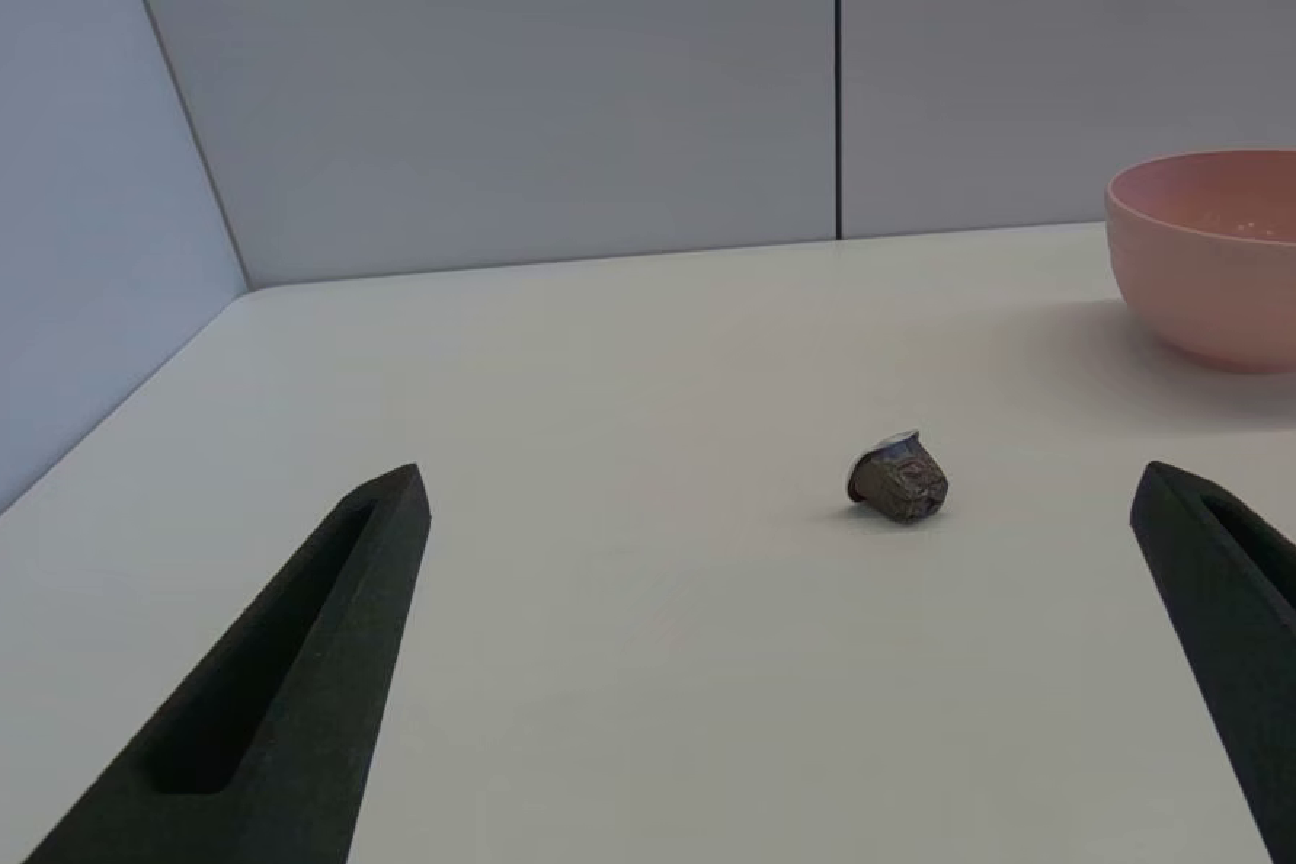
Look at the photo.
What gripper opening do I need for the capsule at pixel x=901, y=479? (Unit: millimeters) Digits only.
30

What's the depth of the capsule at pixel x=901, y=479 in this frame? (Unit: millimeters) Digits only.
345

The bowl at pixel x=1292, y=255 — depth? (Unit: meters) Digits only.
0.360

